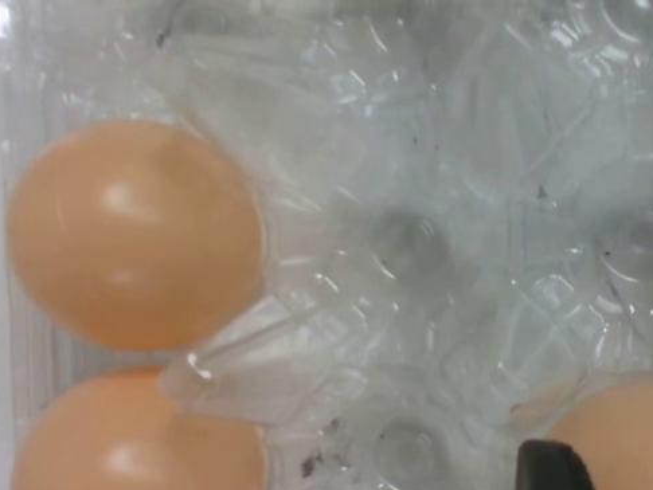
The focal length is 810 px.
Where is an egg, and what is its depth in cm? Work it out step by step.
Position in the image: (135, 227)
Opposite edges: (134, 120), (134, 349)
Apparent size = 349 - 120 = 229 px
True size: about 4.3 cm
Distance from the camera = focal length * true size / apparent size = 810 * 4.3 / 229 = 15.2 cm
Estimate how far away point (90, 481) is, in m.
0.15
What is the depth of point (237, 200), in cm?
15.4
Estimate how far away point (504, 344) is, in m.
0.16
